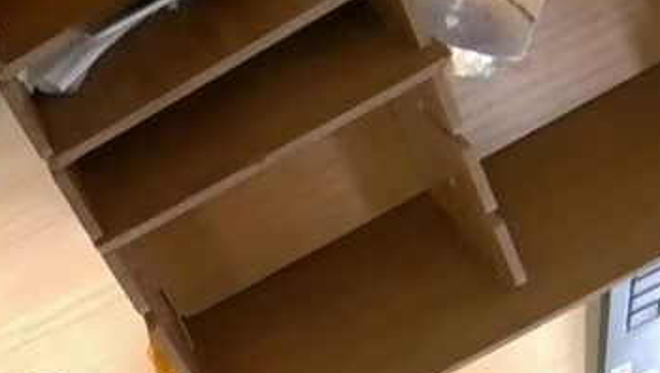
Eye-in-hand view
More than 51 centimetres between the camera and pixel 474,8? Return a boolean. false
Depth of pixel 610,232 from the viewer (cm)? Its depth is about 25.6 centimetres.
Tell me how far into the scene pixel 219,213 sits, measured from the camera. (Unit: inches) Looks like 10.1 inches.
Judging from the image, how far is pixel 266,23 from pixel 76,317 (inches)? My estimate is 8.2 inches.
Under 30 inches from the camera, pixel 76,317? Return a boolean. true
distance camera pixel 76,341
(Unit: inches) Around 14.4 inches.
